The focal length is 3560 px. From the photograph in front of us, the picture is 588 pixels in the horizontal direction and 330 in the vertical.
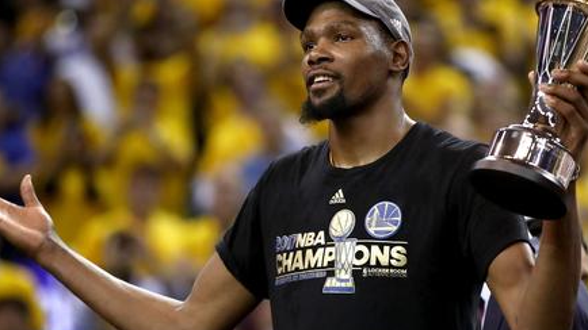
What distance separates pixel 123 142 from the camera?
2211 centimetres

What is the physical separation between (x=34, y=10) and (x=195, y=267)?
7504mm

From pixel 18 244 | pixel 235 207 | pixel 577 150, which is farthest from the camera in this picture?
pixel 235 207

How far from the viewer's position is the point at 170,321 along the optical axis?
9.03 m

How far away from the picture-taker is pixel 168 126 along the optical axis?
2325cm

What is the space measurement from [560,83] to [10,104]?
1667 centimetres

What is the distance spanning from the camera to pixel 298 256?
27.6 ft

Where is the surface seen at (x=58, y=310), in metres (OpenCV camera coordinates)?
(-1.30, 0.81, 19.79)

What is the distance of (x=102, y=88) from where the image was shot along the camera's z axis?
2384 cm

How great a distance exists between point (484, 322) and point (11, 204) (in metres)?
1.73

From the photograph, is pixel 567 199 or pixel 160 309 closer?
pixel 567 199

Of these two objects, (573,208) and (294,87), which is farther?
(294,87)

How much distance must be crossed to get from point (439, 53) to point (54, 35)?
3.84 metres

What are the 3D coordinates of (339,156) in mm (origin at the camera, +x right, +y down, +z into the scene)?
(110, -21, 8648)

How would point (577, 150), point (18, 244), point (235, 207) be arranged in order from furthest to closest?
point (235, 207) → point (18, 244) → point (577, 150)

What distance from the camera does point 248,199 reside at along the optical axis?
29.7 ft

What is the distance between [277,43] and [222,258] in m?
14.7

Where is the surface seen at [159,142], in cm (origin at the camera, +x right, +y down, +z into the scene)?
(-83, -14, 2192)

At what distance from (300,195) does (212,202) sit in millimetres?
11770

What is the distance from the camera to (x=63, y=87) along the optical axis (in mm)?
23092

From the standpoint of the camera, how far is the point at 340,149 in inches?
340

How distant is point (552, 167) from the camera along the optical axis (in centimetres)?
717
